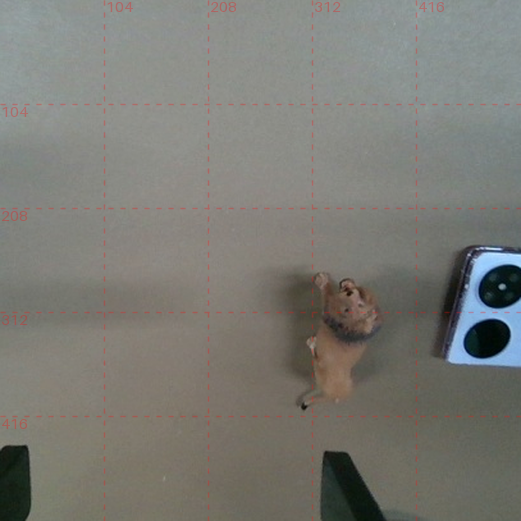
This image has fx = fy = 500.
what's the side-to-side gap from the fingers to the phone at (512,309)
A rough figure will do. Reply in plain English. Around 22 cm right.
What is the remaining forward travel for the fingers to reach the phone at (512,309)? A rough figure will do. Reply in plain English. The phone at (512,309): 17 cm.
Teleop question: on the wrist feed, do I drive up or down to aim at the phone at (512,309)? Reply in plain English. Up from the camera's view.
